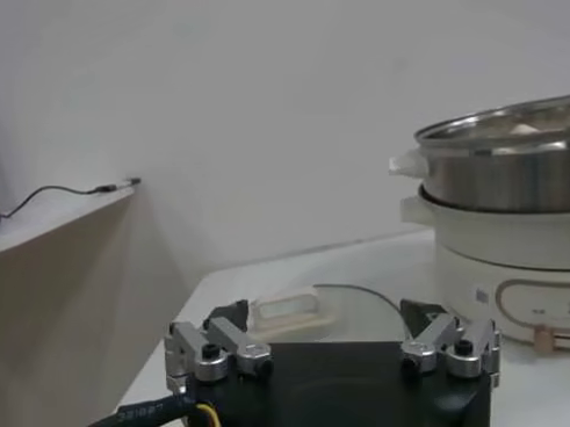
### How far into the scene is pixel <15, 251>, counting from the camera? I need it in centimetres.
roughly 85 cm

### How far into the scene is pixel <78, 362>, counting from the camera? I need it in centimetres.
roughly 90 cm

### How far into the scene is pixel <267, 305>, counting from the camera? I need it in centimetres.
roughly 49 cm

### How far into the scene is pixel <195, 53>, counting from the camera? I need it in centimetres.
roughly 71 cm

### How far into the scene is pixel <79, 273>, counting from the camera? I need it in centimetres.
roughly 85 cm

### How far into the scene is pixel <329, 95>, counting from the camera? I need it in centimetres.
roughly 70 cm

